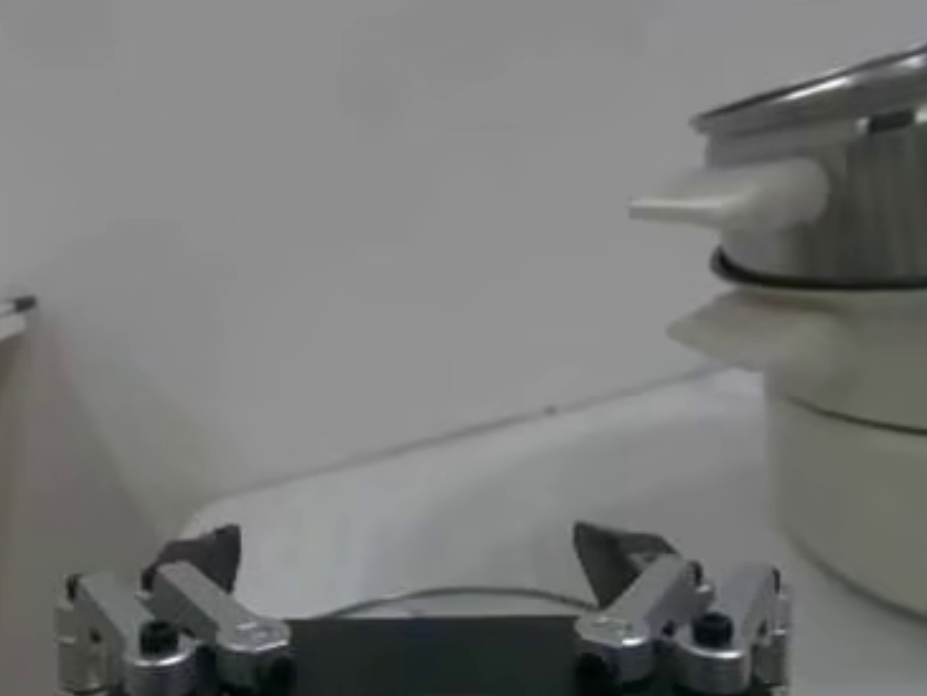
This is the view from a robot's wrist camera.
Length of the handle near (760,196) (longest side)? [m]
Looks like 0.08 m.
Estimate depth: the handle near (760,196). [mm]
314 mm.
